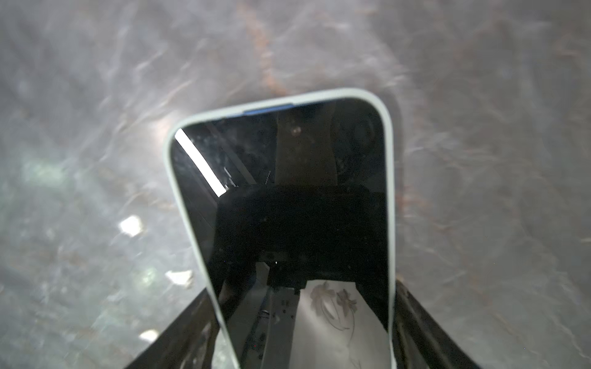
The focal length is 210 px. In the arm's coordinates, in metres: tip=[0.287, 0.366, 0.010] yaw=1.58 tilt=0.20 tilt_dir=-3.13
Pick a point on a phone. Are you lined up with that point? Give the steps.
Phone: pixel (282, 168)
Where the gripper would land: (300, 291)
Gap right in the picture ≈ -0.006 m
Gap up in the picture ≈ 0.056 m
Picture right, in the arm's axes = (cos(yaw), sin(yaw)) = (cos(1.58), sin(1.58)) = (-0.009, 1.000)
Picture up, in the arm's axes = (-sin(yaw), cos(yaw)) = (-1.000, -0.009)
Move = gap right × picture right + gap up × picture up = -0.006 × (-0.009, 1.000) + 0.056 × (-1.000, -0.009) = (-0.056, -0.007) m
Target = tip + move = (0.287, 0.366) + (-0.056, -0.007) = (0.231, 0.359) m
Length of the move = √((-0.056)² + (-0.007)²) = 0.056 m
Lined up (within 0.02 m)? 0.056 ≥ 0.02, so no
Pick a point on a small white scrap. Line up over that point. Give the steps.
Small white scrap: pixel (181, 278)
Where the gripper would land: (300, 291)
Gap right in the picture ≈ -0.054 m
Gap up in the picture ≈ 0.006 m
Picture right, in the arm's axes = (cos(yaw), sin(yaw)) = (cos(1.58), sin(1.58)) = (-0.009, 1.000)
Picture up, in the arm's axes = (-sin(yaw), cos(yaw)) = (-1.000, -0.009)
Move = gap right × picture right + gap up × picture up = -0.054 × (-0.009, 1.000) + 0.006 × (-1.000, -0.009) = (-0.006, -0.054) m
Target = tip + move = (0.287, 0.366) + (-0.006, -0.054) = (0.281, 0.312) m
Length of the move = √((-0.006)² + (-0.054)²) = 0.054 m
Lined up before the move (within 0.02 m)? 0.054 ≥ 0.02, so no
